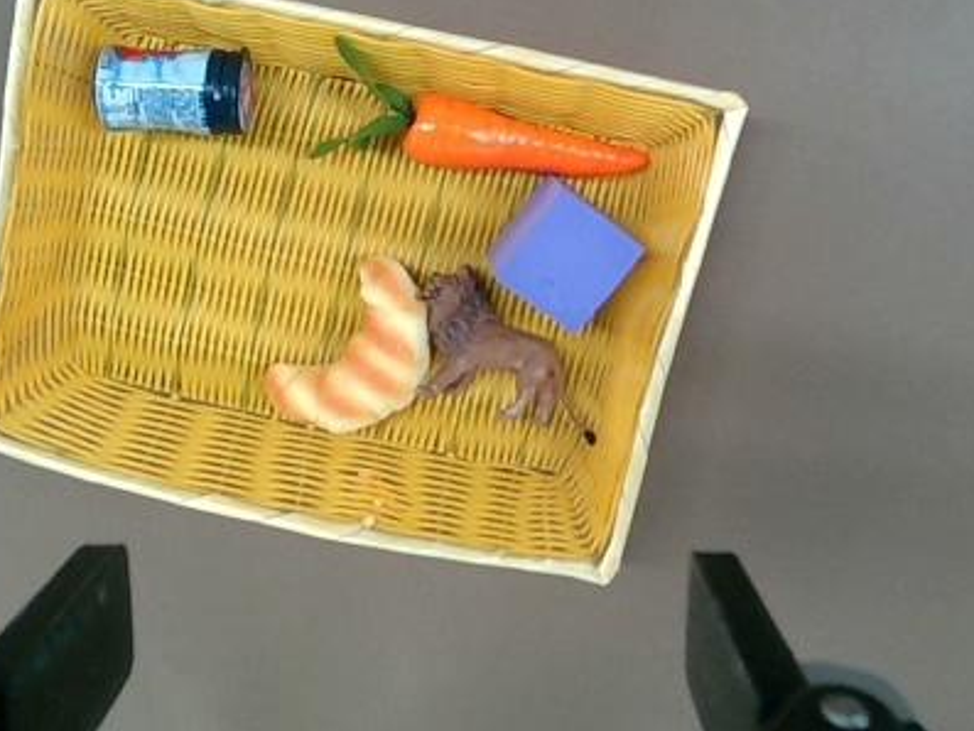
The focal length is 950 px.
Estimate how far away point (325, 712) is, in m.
0.64
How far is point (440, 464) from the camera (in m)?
0.59
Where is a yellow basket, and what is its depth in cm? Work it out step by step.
Location: (11, 248)
Edge pixels: (284, 526), (387, 24)
Size in the image = √((387 - 284)² + (526 - 24)²) = 512 px
Physical size ≈ 28.8 cm
Distance = focal length × physical size / size in the image = 950 × 28.8 / 512 = 53.4 cm
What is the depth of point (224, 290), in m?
0.59
